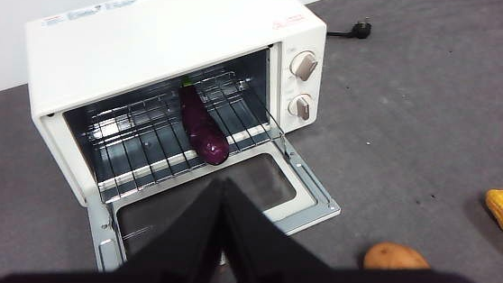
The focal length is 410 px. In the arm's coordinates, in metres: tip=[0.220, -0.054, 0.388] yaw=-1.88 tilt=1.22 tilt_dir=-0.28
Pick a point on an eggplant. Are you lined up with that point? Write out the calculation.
Eggplant: at (203, 129)
Spot straight below the gripper: below the picture
Offset right in the picture ≈ -0.045 m
Offset up in the picture ≈ 0.303 m
Picture right, in the arm's axes = (cos(yaw), sin(yaw)) = (cos(-1.88), sin(-1.88)) = (-0.304, -0.953)
Picture up, in the arm's axes = (-sin(yaw), cos(yaw)) = (0.953, -0.304)
Move = offset right × picture right + offset up × picture up = -0.045 × (-0.304, -0.953) + 0.303 × (0.953, -0.304) = (0.302, -0.049) m
New position = tip + move = (0.220, -0.054) + (0.302, -0.049) = (0.522, -0.103) m
Distance to move = √(0.302² + (-0.049)²) = 0.306 m
Lined up (within 0.02 m)? 0.306 ≥ 0.02, so no
